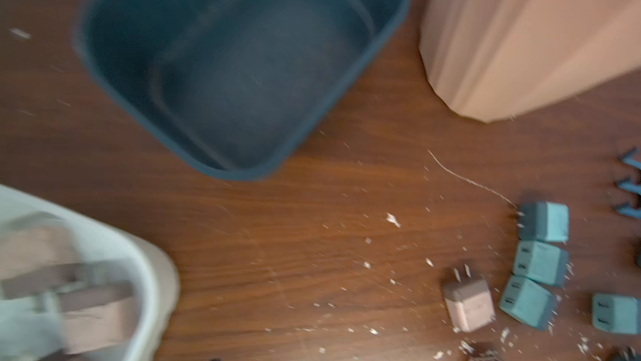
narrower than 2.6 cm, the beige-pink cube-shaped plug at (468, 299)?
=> No.
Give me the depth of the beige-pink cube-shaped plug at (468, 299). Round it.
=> 27 cm.
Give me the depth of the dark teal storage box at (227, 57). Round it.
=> 25 cm.
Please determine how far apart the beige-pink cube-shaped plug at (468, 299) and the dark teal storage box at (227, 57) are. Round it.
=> 33 cm.
